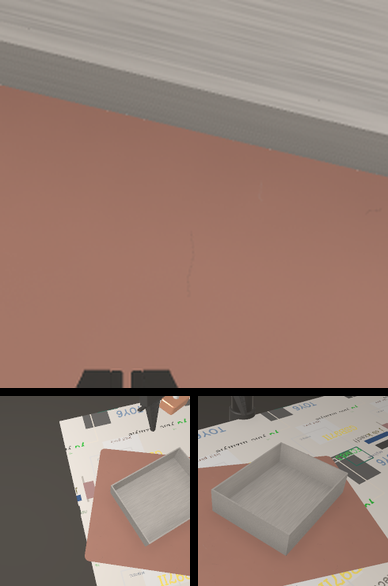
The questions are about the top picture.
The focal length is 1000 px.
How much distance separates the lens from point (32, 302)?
259mm

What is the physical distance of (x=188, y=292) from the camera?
268 millimetres

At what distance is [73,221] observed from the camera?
0.262 meters

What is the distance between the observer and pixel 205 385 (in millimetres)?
269

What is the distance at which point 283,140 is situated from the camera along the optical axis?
25.2 cm

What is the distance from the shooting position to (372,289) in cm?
27.9

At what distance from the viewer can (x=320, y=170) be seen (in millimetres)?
277

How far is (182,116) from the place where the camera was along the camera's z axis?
24.6cm
